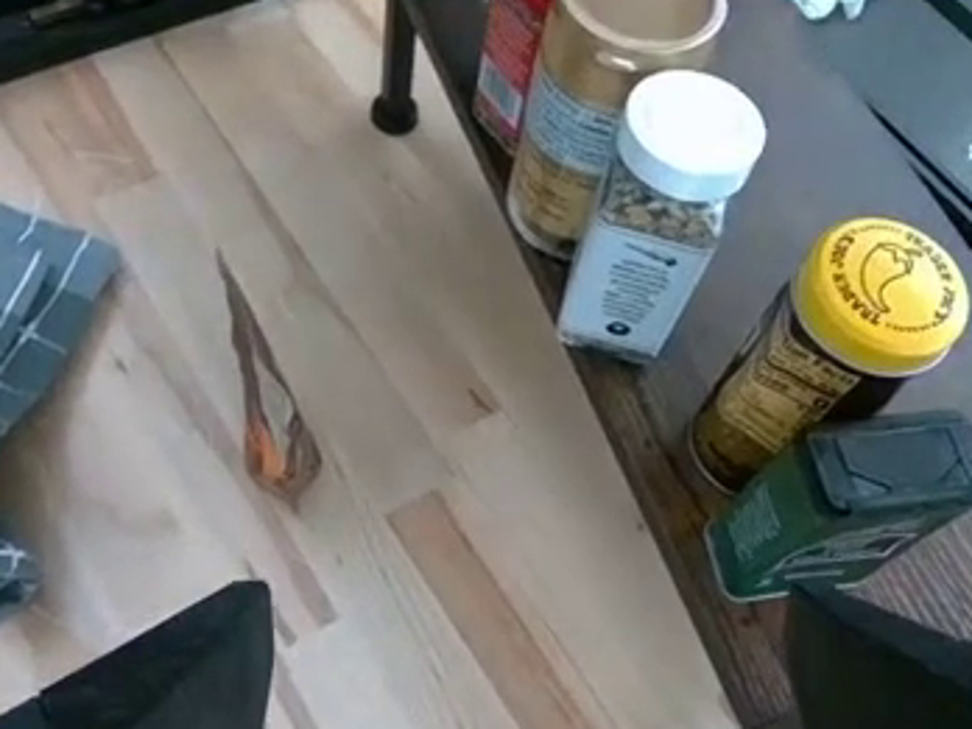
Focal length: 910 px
**Question:** Does the white-lidded jar at (691, 141) fit in 0.64 inches of space side to side? Write 1 for yes and 0 for no.
**Answer:** 0

**Question:** Please estimate the real-world length of the white-lidded jar at (691, 141), taking its longest visible dimension. Round it. Write numbers in words.
**Answer:** four inches

**Question:** what is distance between the green tin at (870, 479) and the yellow-lidded bottle at (864, 322)
Round it. Write numbers in words.
**Answer:** two inches

